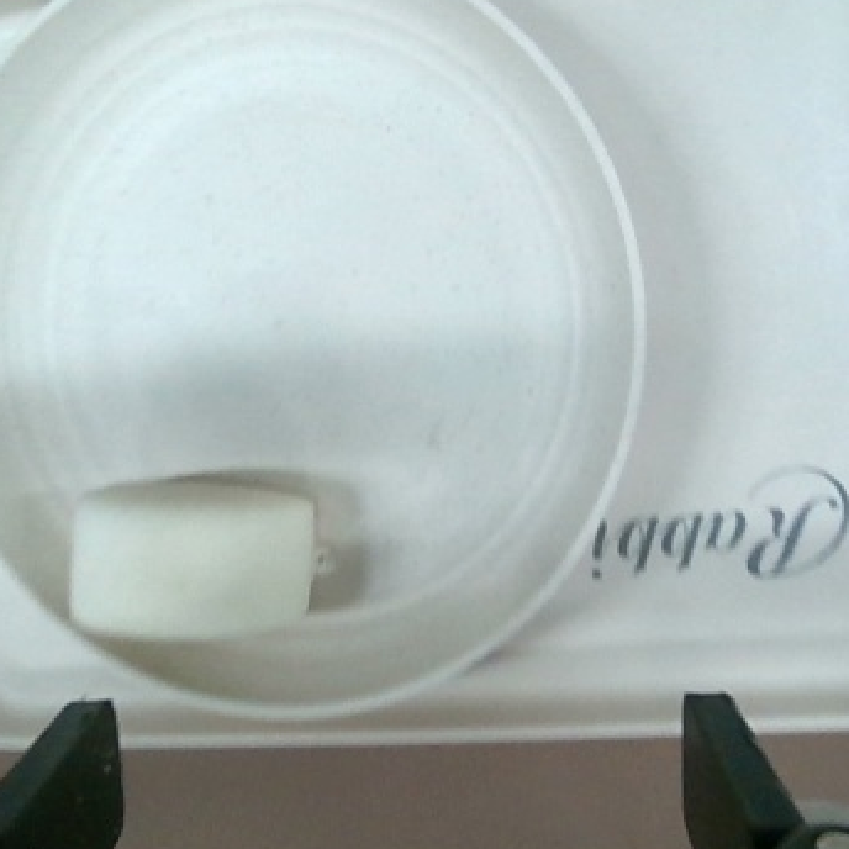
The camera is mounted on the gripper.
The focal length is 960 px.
> If the gripper must move toward the bun, should it shift left or right in this view?
Left
> If the image gets a direction arrow showing which way the bun must move to reach the gripper, does it point left or right?
Right
> What sign is the plate @ (x=277, y=267)'s horizontal offset from centre if leftward counts as positive, negative or positive?
Positive
